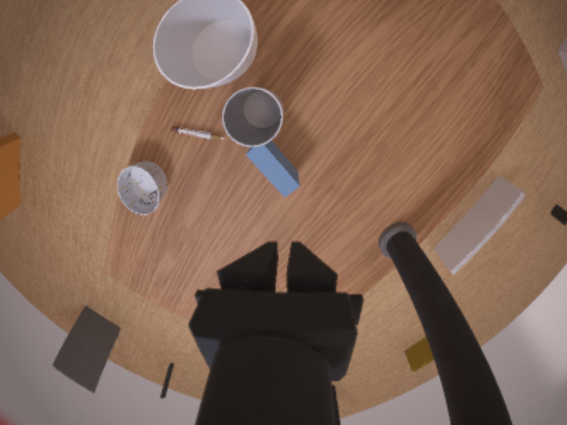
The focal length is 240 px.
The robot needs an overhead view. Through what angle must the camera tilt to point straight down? Approximately 29°.
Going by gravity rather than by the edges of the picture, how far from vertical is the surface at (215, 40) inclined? Approximately 90°.
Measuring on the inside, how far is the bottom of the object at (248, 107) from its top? Approximately 121 millimeters.
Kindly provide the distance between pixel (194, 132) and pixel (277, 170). Approximately 165 millimeters.
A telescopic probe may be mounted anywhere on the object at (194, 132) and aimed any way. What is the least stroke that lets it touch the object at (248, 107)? Approximately 48 millimeters.
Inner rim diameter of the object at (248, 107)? Approximately 68 millimeters.
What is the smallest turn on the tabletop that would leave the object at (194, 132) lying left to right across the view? Approximately 13°.
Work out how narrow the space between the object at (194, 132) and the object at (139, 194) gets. Approximately 75 millimeters.
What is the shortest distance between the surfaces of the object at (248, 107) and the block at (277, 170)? Approximately 6 millimeters.
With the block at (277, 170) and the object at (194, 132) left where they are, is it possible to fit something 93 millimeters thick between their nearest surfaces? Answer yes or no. No.
